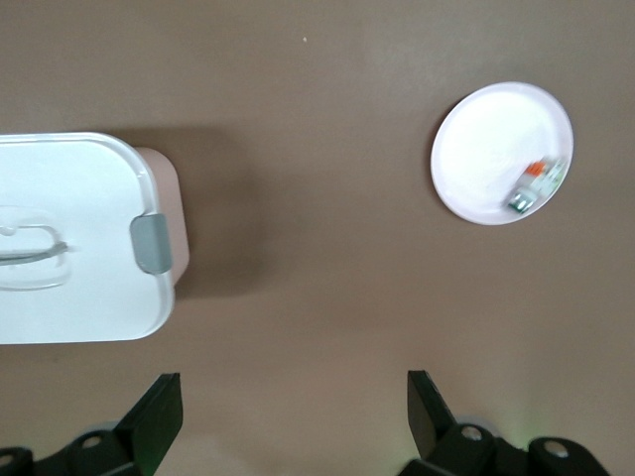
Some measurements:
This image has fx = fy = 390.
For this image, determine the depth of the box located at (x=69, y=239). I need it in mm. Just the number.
417
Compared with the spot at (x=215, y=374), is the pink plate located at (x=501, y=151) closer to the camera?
yep
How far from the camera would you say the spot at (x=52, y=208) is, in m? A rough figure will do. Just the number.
0.41
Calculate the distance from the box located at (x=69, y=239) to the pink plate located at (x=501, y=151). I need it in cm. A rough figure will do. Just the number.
55
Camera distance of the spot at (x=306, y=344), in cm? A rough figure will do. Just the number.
62
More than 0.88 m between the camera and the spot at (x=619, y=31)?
nope
